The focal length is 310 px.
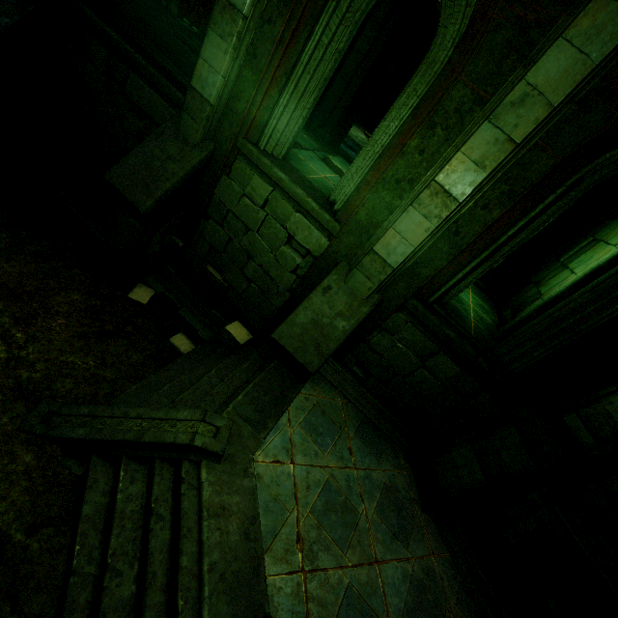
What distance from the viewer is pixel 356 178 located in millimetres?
5016

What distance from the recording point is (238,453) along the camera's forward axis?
4.12 meters

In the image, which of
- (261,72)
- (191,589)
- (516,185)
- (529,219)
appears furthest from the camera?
(261,72)

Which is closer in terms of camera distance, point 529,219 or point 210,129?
point 529,219

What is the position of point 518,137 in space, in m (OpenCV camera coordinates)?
(2.44, -2.00, 3.61)

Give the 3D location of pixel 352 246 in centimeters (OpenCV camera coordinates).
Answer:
(73, -103, 512)

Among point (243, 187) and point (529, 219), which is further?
point (243, 187)

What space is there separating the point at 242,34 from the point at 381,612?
8.03 meters

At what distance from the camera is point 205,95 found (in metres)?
5.01

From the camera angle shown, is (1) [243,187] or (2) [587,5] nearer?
(2) [587,5]

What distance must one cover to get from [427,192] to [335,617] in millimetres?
5321

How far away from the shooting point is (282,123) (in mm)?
5324

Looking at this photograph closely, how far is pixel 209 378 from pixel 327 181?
4.64m

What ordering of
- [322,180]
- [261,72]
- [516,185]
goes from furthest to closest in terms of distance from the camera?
[322,180] > [261,72] > [516,185]

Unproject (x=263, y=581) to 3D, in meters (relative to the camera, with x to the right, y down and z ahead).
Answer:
(-0.50, 2.97, 3.36)

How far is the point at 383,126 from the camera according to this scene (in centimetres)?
480

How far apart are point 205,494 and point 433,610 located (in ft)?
11.7

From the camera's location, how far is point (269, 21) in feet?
14.4

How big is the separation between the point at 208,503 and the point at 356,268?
3782 millimetres

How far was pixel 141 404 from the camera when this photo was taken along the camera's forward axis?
454 centimetres

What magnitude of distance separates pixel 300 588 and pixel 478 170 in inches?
214

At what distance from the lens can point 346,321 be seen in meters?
5.14

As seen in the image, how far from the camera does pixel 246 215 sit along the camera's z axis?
18.9 feet
